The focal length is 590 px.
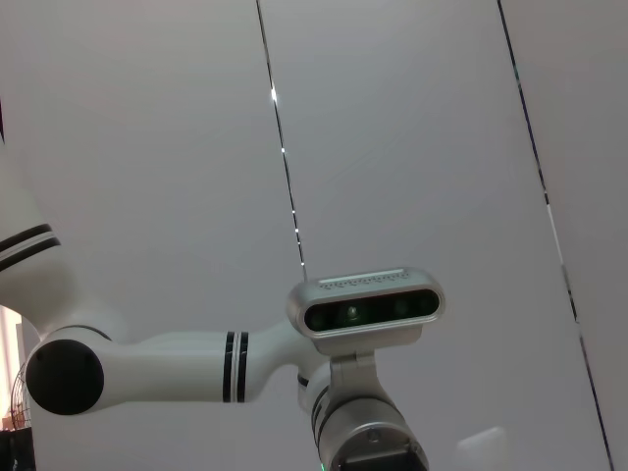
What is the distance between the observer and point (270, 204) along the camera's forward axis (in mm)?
891

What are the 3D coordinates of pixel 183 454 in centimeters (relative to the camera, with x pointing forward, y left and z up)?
(81.8, 18.6, -29.8)

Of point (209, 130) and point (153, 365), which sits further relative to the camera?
point (209, 130)

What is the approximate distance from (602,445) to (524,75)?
575 millimetres

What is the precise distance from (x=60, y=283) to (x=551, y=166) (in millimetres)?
722

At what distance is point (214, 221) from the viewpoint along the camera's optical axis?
0.877m

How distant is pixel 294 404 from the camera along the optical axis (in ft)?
2.765

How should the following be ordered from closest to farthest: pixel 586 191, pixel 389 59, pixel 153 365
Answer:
pixel 153 365
pixel 586 191
pixel 389 59

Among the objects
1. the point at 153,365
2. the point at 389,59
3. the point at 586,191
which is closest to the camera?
the point at 153,365

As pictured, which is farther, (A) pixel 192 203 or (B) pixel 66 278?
(A) pixel 192 203

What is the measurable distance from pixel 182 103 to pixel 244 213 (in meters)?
0.194

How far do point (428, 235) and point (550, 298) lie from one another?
20.9 cm

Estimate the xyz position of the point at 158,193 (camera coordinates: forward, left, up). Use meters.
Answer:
(0.875, 0.238, 0.063)

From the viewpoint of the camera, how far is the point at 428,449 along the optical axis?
33.63 inches

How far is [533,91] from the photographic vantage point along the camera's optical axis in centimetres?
92.9

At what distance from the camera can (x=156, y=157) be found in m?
0.884

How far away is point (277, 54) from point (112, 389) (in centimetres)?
62.8

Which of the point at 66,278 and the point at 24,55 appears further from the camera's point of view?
the point at 24,55

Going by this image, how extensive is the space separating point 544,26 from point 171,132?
1.876ft

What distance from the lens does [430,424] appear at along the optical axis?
2.824ft

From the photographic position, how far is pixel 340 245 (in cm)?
89.3

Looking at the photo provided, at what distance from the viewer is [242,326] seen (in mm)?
854

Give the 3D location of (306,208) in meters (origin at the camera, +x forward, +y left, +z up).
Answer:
(0.897, 0.021, 0.043)
